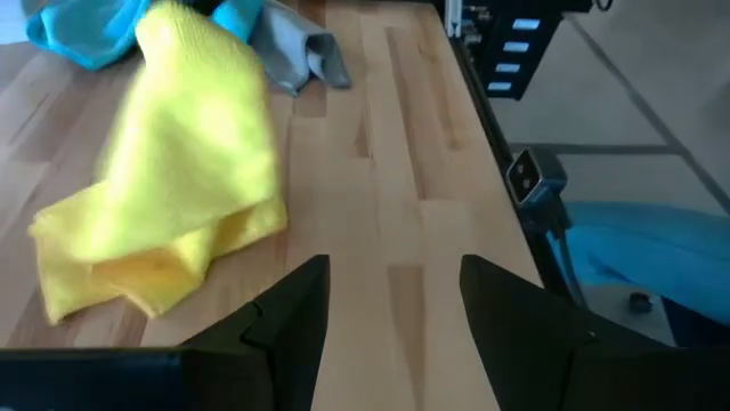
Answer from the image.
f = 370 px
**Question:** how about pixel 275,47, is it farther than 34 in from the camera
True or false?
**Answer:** false

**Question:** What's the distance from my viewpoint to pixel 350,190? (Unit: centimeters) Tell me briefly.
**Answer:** From the viewpoint of this photo, pixel 350,190 is 36.2 cm away.

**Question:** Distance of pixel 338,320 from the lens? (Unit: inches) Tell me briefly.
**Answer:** Looking through the camera, pixel 338,320 is about 11.1 in away.

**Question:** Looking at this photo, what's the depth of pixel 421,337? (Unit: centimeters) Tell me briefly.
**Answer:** From the lens, pixel 421,337 is about 27.9 cm away.

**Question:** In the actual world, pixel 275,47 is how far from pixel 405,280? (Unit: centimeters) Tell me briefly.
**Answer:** The actual distance between pixel 275,47 and pixel 405,280 is close to 34.6 cm.

